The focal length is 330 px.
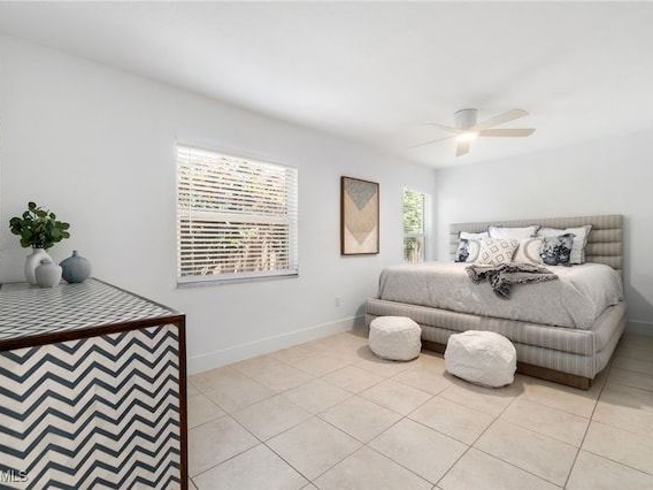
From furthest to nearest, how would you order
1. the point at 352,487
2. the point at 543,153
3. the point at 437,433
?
the point at 543,153 → the point at 437,433 → the point at 352,487

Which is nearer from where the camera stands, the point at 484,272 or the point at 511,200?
the point at 484,272

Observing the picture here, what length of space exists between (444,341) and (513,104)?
228 cm

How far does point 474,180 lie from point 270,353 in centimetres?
419

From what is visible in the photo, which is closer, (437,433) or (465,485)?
(465,485)

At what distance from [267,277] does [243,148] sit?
1.27m

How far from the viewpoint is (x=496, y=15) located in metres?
1.87

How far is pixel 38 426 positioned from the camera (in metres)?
0.76

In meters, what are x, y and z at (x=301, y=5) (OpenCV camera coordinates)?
(-0.13, -1.28, 1.76)

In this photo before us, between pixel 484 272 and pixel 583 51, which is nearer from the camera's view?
pixel 583 51

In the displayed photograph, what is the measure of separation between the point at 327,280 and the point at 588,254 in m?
3.30

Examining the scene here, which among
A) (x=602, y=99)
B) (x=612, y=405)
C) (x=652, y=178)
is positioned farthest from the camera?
(x=652, y=178)

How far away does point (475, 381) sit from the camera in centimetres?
253

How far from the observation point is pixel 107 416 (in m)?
0.86

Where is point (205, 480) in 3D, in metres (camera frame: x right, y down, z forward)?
(-0.57, 1.10, 1.53)

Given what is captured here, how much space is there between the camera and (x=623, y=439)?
6.12 ft

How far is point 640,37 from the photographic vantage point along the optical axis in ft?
6.87

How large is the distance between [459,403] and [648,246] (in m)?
3.48

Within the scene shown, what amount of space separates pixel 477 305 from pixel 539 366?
645mm

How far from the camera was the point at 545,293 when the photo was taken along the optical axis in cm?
273

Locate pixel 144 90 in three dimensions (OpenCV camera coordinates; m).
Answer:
(-1.41, -1.20, 2.50)

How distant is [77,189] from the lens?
2186mm

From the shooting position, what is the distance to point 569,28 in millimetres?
1997
